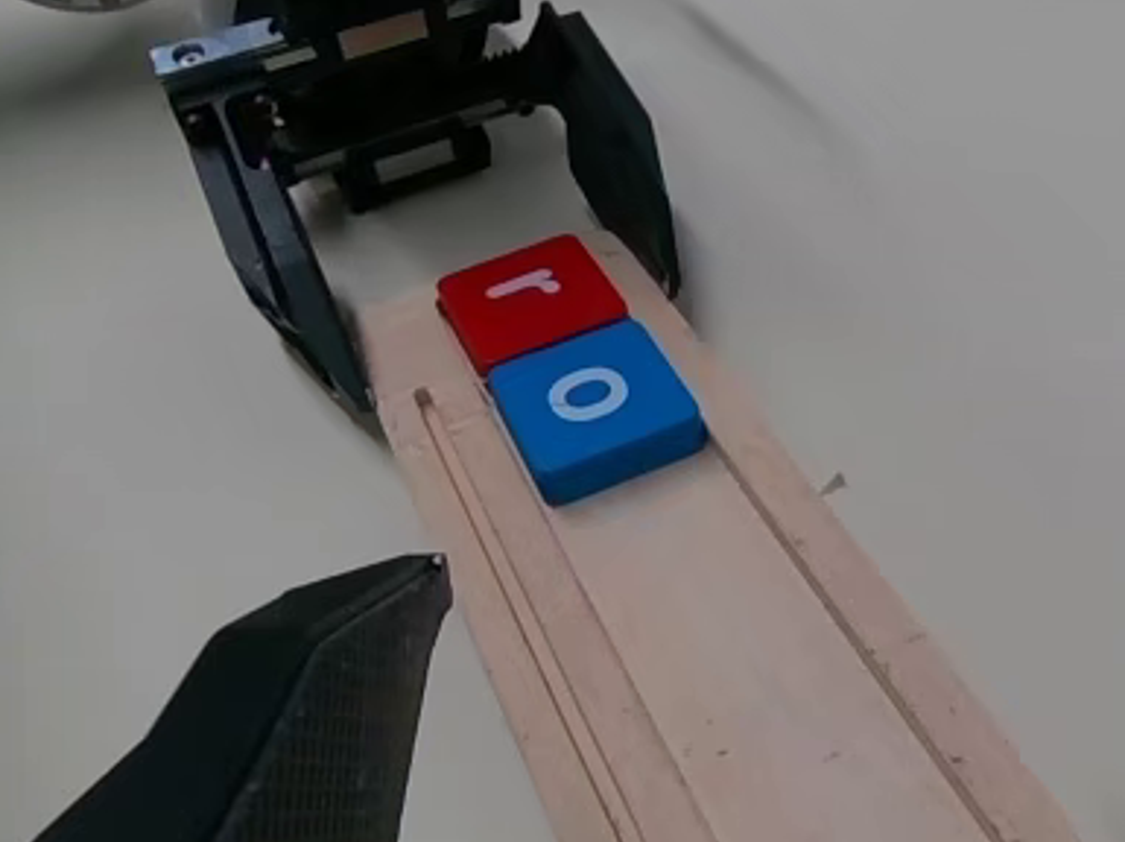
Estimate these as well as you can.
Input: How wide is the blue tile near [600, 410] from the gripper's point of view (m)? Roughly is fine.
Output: 0.03 m
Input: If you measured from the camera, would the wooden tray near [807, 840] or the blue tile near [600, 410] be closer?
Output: the wooden tray
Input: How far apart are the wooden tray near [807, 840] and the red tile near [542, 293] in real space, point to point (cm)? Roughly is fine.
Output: 12 cm
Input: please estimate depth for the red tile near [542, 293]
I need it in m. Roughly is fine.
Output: 0.23 m
